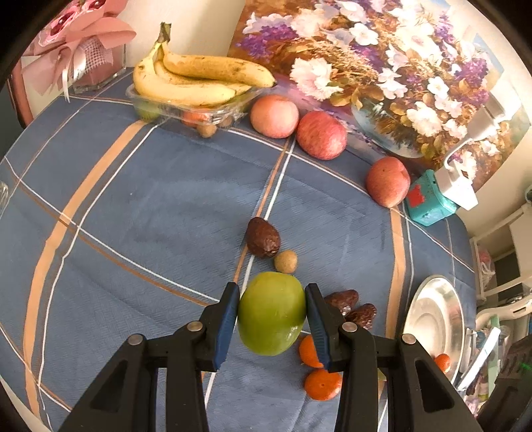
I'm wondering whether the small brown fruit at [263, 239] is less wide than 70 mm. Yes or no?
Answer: yes
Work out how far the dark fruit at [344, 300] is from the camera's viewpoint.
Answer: 186 mm.
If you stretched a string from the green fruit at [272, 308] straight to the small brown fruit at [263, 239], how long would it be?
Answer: My estimate is 101 mm.
